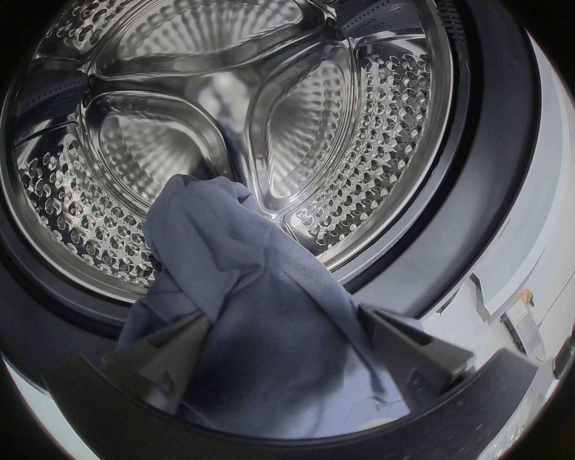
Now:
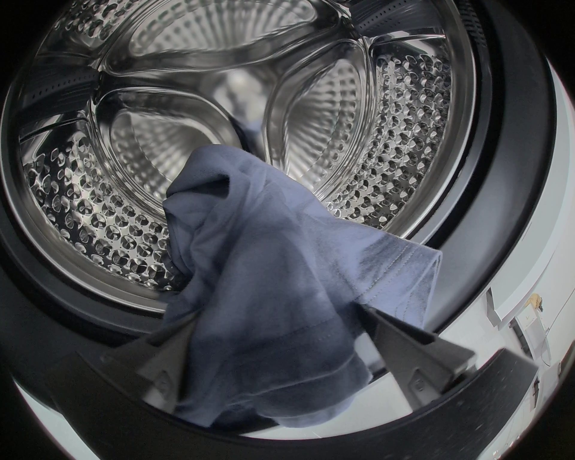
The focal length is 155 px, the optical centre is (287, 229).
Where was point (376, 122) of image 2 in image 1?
[360, 122]
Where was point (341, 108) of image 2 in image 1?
[325, 108]
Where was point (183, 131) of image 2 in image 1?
[170, 133]
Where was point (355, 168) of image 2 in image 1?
[339, 168]
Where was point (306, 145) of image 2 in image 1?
[291, 145]
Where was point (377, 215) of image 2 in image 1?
[359, 213]
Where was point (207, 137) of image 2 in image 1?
[192, 139]
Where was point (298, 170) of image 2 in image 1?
[283, 168]
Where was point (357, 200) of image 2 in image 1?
[340, 199]
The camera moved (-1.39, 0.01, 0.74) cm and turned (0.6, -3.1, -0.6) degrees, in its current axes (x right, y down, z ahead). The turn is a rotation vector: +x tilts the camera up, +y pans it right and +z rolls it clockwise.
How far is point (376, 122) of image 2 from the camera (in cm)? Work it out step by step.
Same point in image 1: (360, 122)
Lens distortion: too large to triangulate
Depth ≈ 23.7 cm
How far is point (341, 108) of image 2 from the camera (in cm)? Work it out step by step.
Same point in image 1: (325, 108)
Lens distortion: too large to triangulate
Depth ≈ 24.8 cm
